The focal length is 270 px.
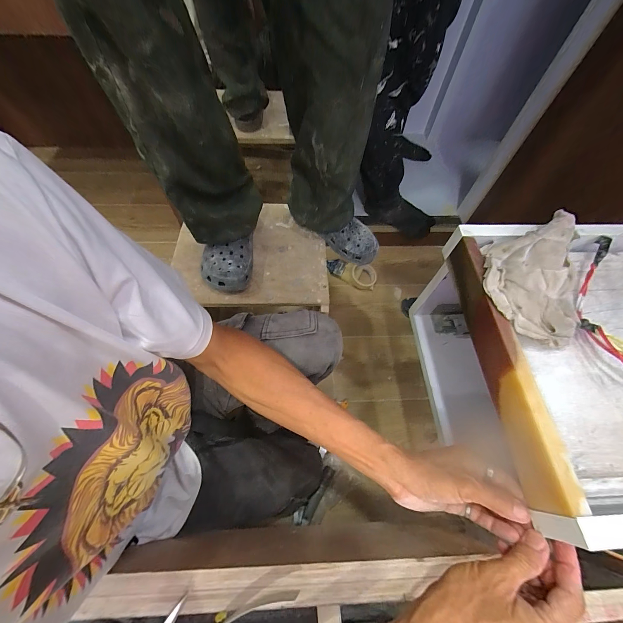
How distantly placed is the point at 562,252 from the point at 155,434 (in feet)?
1.765

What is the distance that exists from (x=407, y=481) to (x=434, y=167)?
1.348 metres

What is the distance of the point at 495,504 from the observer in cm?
26.6

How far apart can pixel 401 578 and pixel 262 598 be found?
0.157m

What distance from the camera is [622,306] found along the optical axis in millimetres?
366

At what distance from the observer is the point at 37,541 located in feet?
0.588

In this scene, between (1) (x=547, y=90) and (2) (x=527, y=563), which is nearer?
(2) (x=527, y=563)

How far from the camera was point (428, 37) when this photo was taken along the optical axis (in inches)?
23.44

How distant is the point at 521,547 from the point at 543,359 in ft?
0.637

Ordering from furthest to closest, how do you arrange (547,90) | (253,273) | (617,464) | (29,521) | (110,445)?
(547,90) → (253,273) → (617,464) → (110,445) → (29,521)

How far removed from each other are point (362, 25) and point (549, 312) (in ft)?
1.320

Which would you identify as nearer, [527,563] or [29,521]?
[29,521]

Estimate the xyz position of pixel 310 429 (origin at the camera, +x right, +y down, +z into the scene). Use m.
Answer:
(-0.002, 0.140, 0.320)

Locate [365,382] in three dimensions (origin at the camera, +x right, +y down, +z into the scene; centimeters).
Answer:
(16.3, 21.7, 82.4)

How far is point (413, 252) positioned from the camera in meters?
1.089

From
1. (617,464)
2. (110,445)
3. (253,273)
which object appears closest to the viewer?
(110,445)

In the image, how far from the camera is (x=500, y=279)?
1.085 ft

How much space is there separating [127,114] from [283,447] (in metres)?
0.621

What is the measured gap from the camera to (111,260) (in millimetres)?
197

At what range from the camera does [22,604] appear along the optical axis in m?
0.172

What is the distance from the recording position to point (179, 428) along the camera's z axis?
1.192 feet

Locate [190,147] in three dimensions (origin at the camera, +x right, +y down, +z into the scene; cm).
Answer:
(-16.9, -22.8, 37.8)

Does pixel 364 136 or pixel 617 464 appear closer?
pixel 617 464
